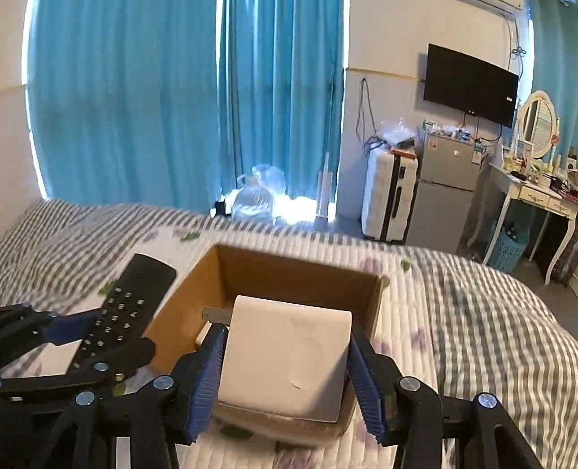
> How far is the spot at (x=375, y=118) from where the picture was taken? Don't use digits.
One hundred seventy-nine centimetres
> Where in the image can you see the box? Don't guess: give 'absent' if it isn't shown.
(x=269, y=277)
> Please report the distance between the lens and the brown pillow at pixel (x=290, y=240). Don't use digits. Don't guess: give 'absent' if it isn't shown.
absent
